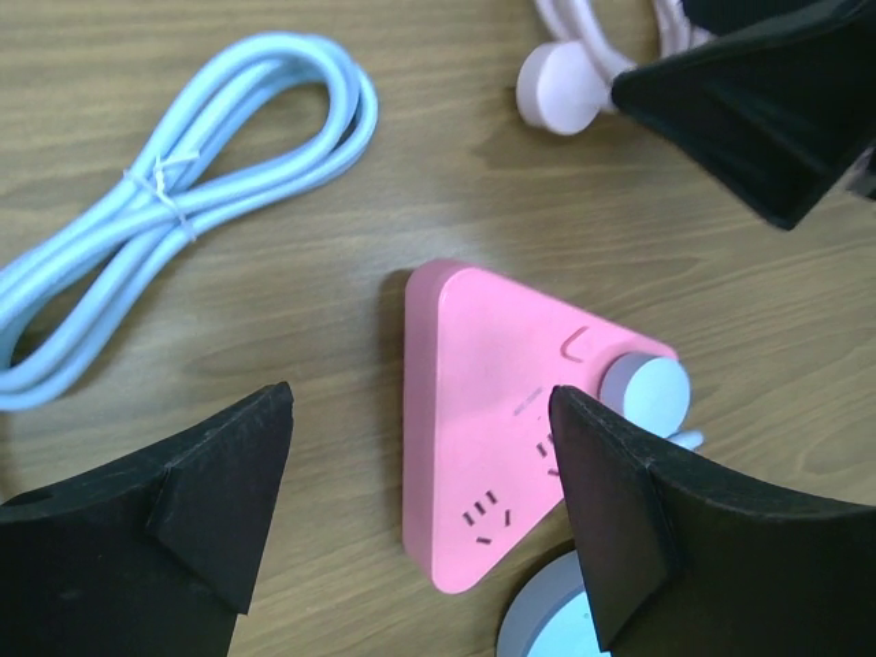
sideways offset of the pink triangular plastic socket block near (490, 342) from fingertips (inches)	1.0 to the right
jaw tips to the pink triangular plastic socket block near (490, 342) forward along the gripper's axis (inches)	1.7
